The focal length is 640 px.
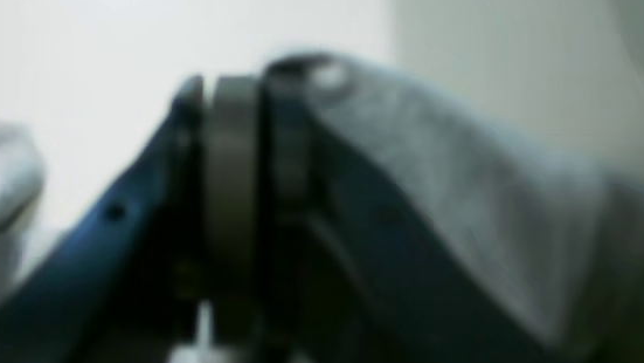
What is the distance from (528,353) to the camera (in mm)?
65

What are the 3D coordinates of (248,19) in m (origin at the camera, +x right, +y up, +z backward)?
(-0.041, 0.089, -0.345)

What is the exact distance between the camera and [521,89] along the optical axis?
328mm

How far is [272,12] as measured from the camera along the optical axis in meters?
0.347

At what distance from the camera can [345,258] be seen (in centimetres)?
7.7

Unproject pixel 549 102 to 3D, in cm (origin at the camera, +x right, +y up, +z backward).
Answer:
(10.9, 3.9, -32.5)

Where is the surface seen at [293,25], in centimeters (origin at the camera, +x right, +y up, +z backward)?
(-1.6, 8.4, -34.4)

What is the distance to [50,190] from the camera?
0.979ft

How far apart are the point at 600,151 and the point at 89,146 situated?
24.4cm

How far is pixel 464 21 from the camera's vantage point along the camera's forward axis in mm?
346

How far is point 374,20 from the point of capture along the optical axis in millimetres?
345

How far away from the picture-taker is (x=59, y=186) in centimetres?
29.9

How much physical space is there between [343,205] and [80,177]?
248mm

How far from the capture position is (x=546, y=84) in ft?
1.082
